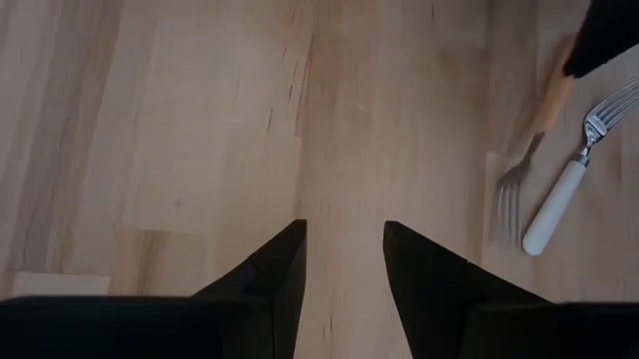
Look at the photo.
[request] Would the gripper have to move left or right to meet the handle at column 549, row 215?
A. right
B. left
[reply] A
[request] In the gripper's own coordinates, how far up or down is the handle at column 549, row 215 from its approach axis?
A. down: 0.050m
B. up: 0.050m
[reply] A
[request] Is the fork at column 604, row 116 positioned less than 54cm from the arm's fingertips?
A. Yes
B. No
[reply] A
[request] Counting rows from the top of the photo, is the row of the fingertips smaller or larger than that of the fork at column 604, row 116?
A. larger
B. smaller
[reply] A
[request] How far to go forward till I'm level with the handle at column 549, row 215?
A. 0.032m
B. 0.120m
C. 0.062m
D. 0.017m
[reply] B
